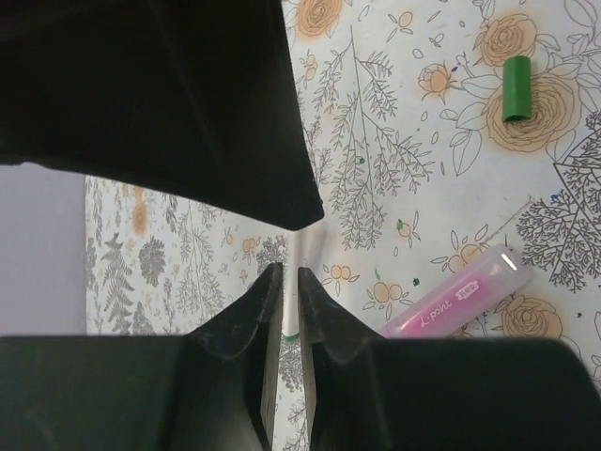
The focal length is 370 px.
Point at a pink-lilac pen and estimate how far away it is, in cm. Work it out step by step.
Pixel: (498, 272)
Endpoints: (442, 284), (469, 321)
Size in the image = √((469 - 442)² + (321 - 284)²) = 46 px
Real size ≈ 2.3 cm
Distance = focal length × real size / size in the image = 370 × 2.3 / 46 = 18.5 cm
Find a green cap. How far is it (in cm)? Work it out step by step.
Pixel: (516, 68)
Endpoints: (517, 56), (517, 120)
Size in the image = 120 - 56 = 64 px
Real size ≈ 3.1 cm
Distance = focal length × real size / size in the image = 370 × 3.1 / 64 = 17.9 cm
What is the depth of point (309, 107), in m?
0.279
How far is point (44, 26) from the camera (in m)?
0.066
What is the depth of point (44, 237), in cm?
54.0
